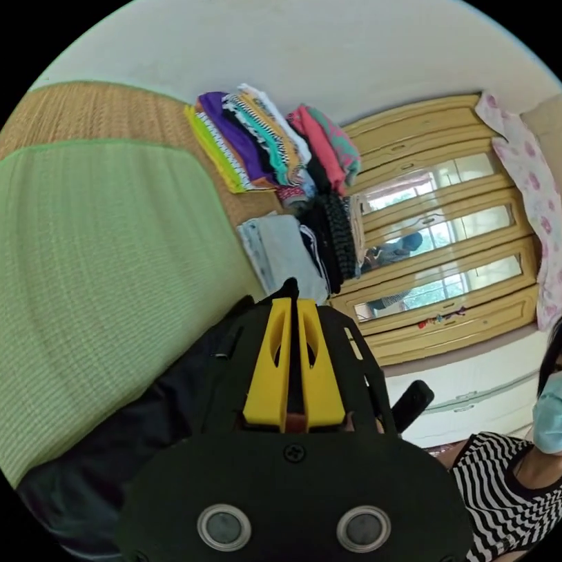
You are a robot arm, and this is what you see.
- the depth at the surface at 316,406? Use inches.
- Estimated at 2.3 inches.
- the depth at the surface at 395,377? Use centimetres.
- Its depth is about 142.4 centimetres.
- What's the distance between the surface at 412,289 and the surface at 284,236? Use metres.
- About 1.185 metres.
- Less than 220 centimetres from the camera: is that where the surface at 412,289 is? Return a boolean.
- True
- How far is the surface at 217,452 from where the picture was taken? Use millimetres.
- That's 41 millimetres.
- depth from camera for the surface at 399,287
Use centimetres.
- It's 133.8 centimetres away.
